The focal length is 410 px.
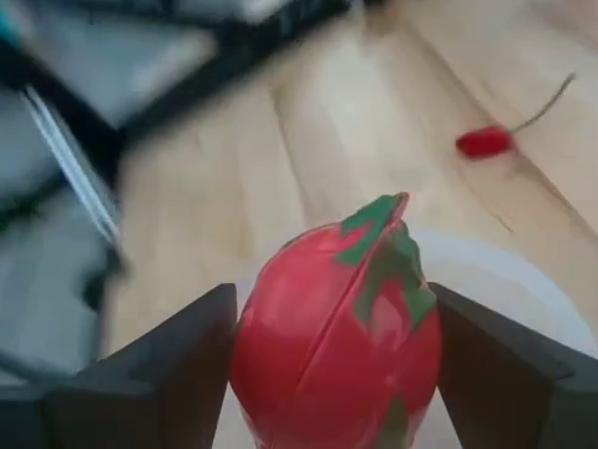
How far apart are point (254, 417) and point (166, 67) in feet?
1.806

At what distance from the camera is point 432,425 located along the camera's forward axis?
7.08 inches

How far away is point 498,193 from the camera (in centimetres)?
22.5

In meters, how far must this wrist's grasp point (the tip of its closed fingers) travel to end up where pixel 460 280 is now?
0.127

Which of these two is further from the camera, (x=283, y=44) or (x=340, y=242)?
(x=283, y=44)

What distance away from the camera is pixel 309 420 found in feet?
0.249

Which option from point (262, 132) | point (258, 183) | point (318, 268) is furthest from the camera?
point (262, 132)

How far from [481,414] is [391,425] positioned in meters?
0.017

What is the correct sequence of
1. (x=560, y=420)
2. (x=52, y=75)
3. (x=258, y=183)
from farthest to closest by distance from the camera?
(x=52, y=75), (x=258, y=183), (x=560, y=420)

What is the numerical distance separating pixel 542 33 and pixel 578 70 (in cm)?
4.6

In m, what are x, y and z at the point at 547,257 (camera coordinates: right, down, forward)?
(0.121, 0.016, 0.196)

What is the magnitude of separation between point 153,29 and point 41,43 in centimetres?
12.1

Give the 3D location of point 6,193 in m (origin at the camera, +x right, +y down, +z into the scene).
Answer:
(-0.389, -0.041, 0.528)

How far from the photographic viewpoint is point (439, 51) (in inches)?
12.11

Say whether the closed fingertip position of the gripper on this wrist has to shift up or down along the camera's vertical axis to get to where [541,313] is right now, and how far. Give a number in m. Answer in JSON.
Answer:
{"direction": "down", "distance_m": 0.022}

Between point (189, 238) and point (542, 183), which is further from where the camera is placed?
point (189, 238)

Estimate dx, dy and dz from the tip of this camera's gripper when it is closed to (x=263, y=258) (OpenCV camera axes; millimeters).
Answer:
(-34, 5, 177)

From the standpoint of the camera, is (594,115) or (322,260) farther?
(594,115)

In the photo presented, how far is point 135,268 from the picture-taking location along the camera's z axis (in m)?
0.354

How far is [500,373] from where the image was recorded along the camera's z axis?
2.80 inches

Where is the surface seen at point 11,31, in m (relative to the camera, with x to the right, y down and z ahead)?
(-0.274, -0.184, 0.380)

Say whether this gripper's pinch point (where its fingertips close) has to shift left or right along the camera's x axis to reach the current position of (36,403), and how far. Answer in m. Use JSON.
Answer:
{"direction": "left", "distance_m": 0.032}

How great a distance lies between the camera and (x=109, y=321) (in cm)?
33.6

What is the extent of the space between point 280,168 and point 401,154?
10.0cm

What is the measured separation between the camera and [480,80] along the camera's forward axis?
0.274 meters

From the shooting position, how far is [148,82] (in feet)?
1.786

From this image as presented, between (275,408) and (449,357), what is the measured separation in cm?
3.9
